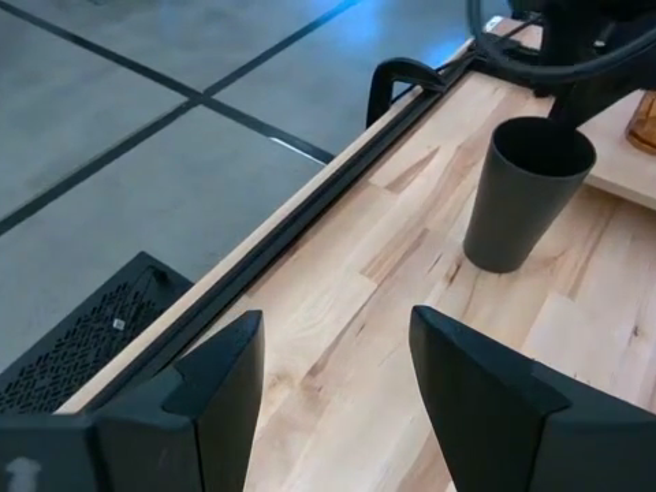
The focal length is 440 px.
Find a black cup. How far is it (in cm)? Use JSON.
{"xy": [540, 159], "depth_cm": 38.6}
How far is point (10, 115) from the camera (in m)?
2.173
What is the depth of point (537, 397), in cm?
6.2
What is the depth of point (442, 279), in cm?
42.8
